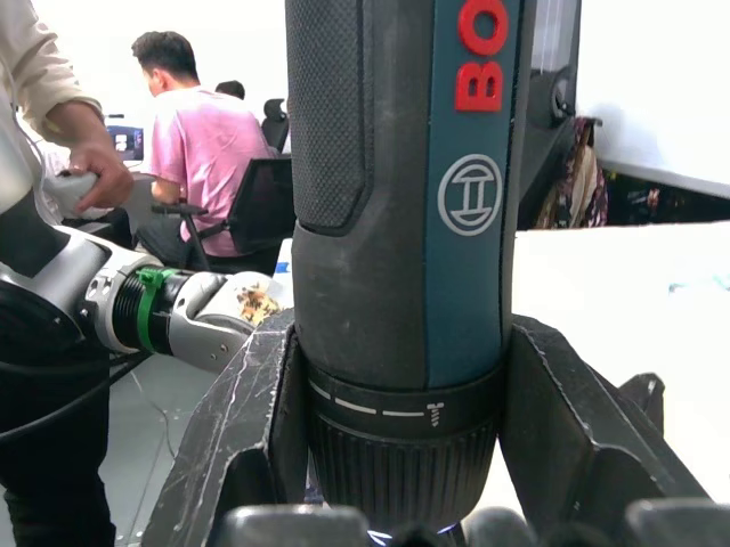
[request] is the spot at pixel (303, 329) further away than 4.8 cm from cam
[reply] yes
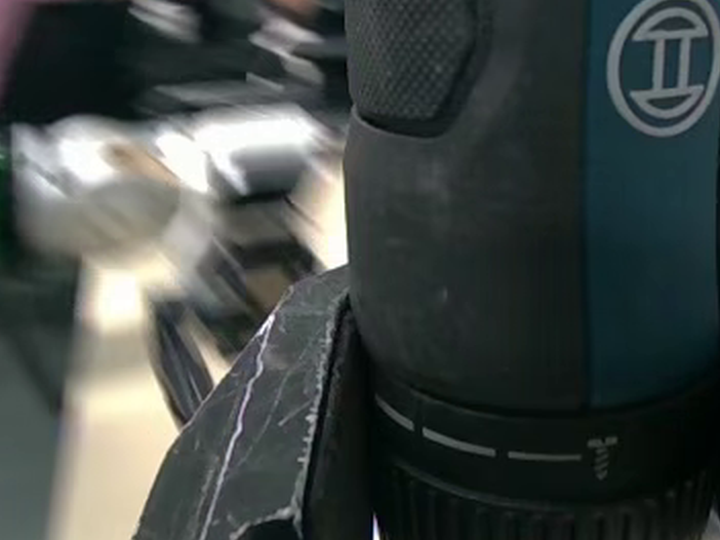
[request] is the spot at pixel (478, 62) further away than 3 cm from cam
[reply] yes
